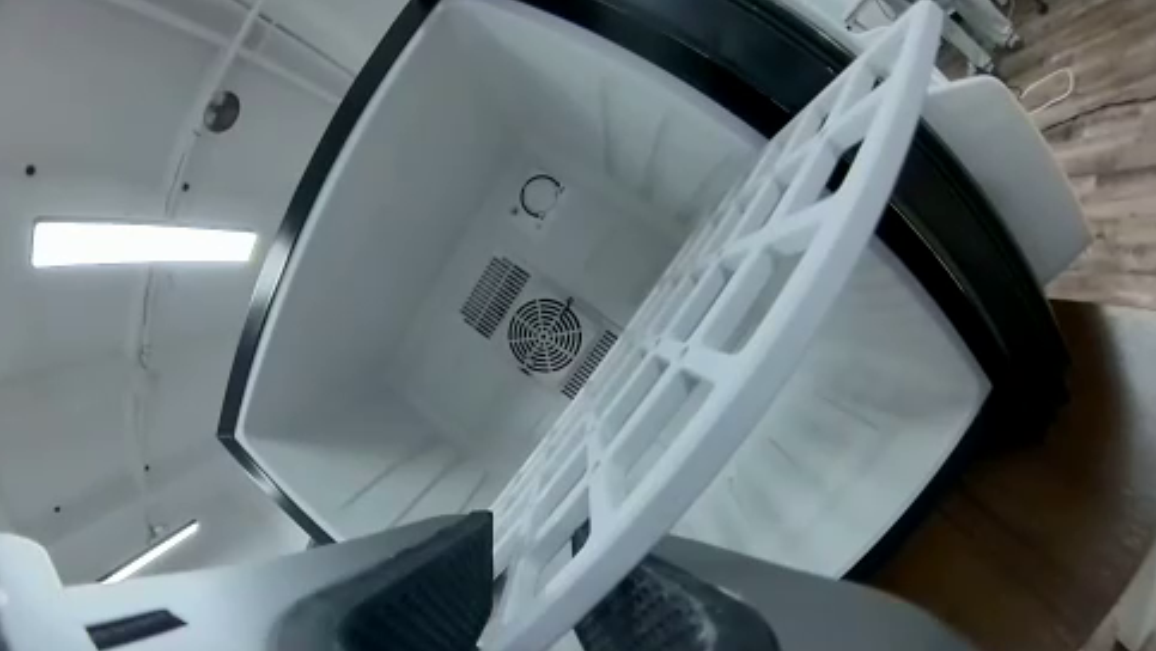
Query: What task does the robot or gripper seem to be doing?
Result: It seems to be putting a shelf into a small fridge or taking it out.
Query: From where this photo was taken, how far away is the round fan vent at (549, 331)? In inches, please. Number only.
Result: 15.2
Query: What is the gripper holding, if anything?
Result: A white plastic grid shelf
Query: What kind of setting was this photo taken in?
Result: It is an indoor room with a white ceiling, bright strip lights and a wood-look floor.
